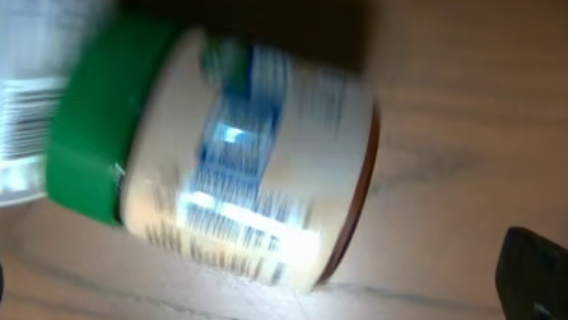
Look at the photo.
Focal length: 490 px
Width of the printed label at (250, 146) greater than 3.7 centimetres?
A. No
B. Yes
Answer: B
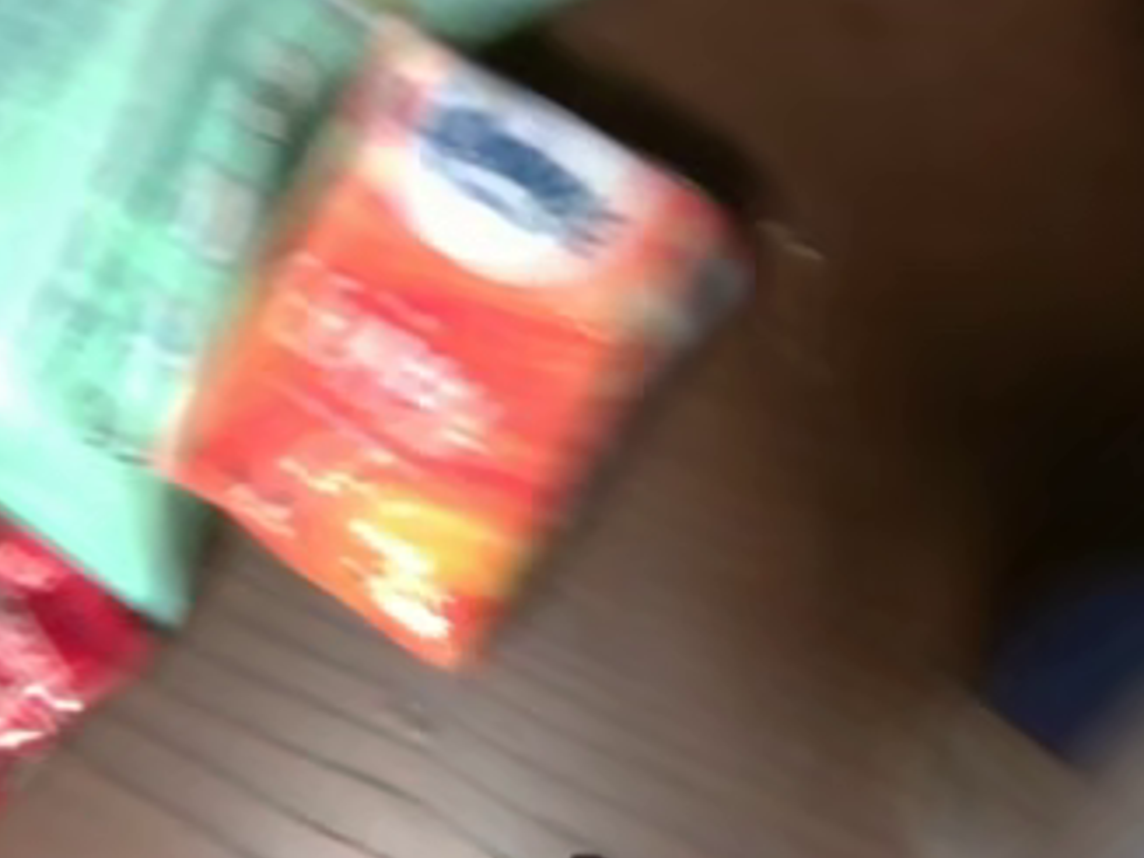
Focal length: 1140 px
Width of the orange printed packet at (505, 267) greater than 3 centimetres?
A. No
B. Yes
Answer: B
